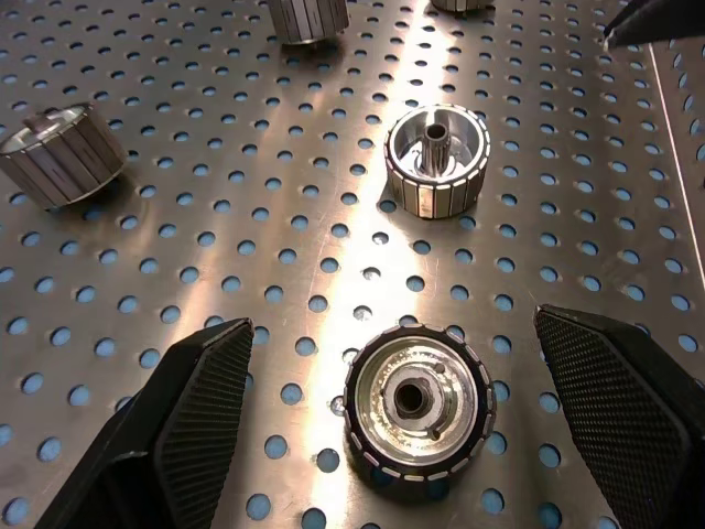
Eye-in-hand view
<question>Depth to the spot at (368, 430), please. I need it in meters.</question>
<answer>0.104</answer>
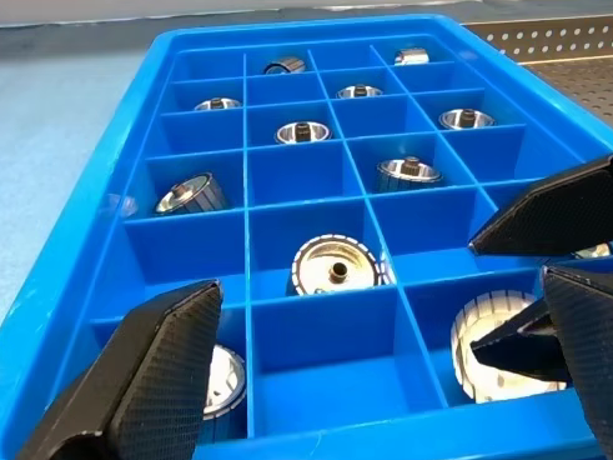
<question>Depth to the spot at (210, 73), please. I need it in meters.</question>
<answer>0.371</answer>
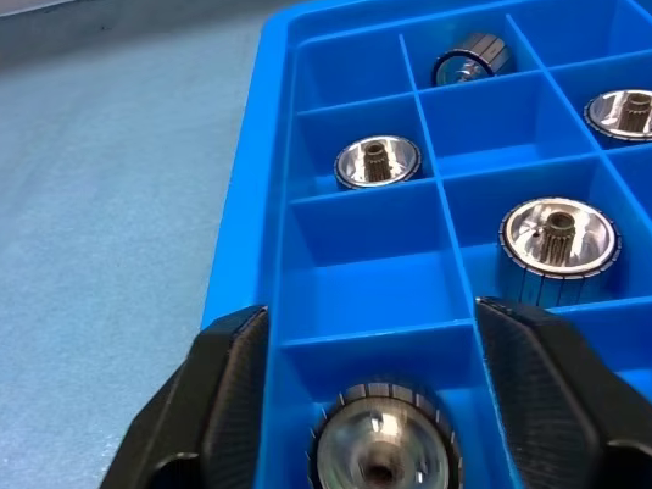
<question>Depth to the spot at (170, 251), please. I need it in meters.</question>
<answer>0.240</answer>
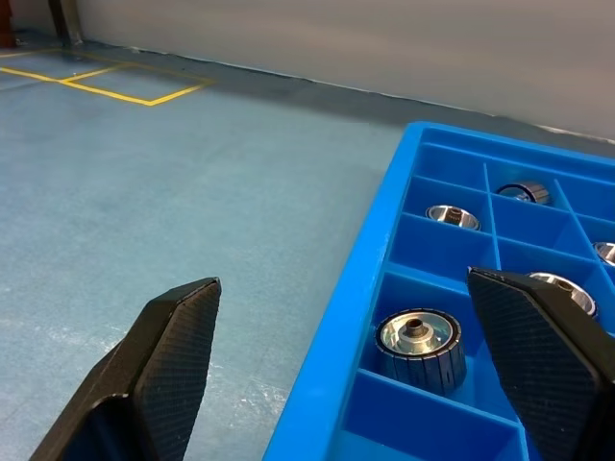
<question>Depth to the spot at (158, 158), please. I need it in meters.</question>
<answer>0.352</answer>
